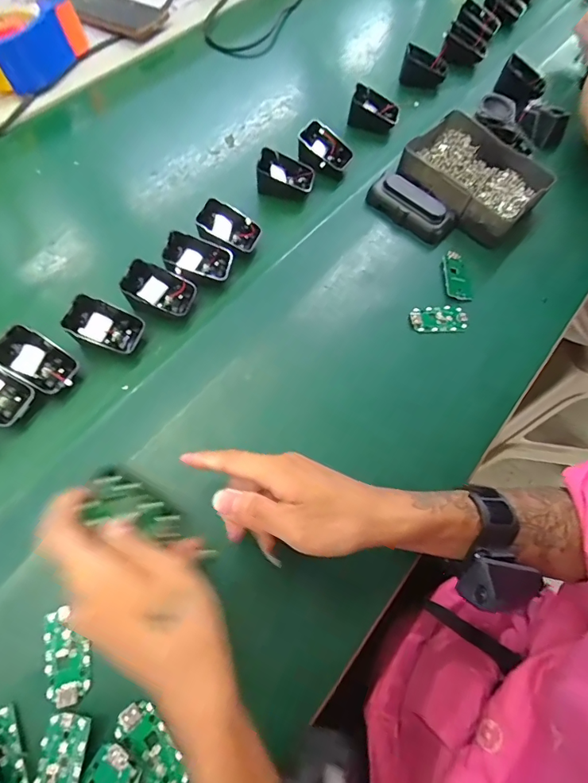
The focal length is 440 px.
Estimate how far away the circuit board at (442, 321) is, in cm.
48.4
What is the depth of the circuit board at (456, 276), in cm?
50.6
